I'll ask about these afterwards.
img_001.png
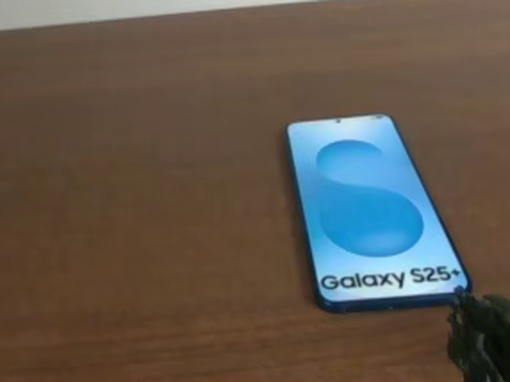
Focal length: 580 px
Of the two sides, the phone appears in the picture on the right.
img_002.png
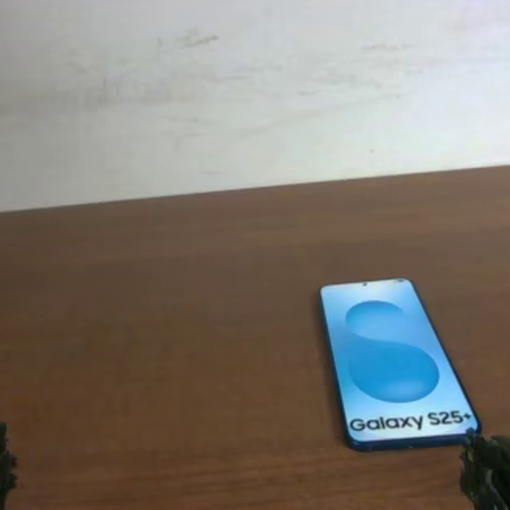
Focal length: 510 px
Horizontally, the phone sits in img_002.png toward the right.
